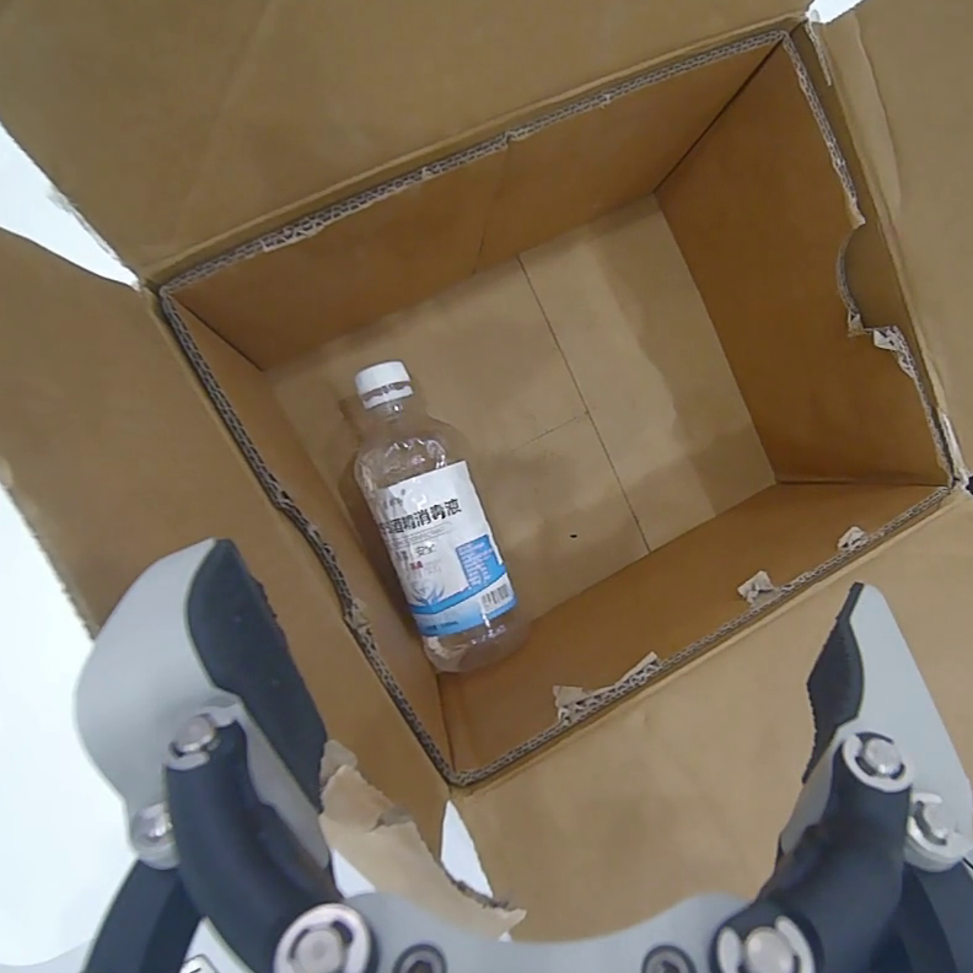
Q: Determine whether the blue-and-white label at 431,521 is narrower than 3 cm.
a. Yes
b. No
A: b
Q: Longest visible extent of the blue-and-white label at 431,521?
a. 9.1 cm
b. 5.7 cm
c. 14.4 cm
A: a
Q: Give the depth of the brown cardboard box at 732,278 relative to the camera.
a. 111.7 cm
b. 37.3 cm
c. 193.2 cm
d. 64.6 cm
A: b
